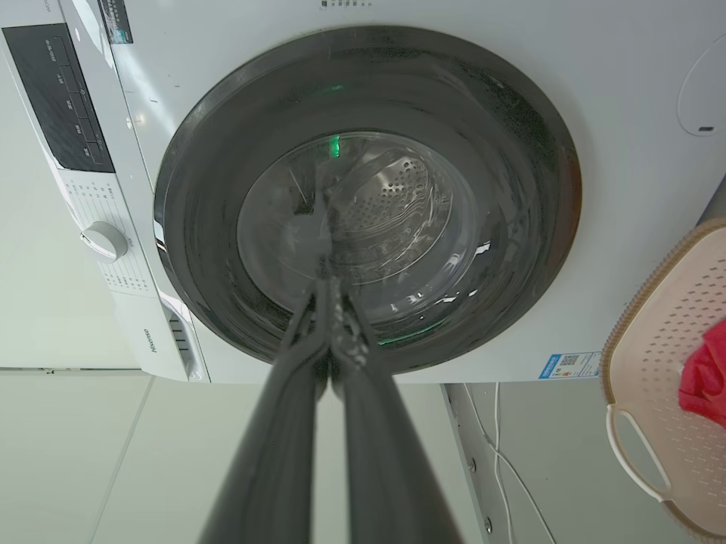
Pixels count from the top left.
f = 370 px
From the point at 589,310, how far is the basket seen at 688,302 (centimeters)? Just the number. 14.7
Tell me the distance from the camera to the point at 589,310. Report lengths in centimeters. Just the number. 62.8
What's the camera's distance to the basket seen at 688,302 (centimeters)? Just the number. 48.9
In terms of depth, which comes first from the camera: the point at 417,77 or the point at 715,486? point at 417,77
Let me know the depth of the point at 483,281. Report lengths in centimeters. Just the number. 52.0
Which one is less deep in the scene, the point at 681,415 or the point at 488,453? point at 681,415
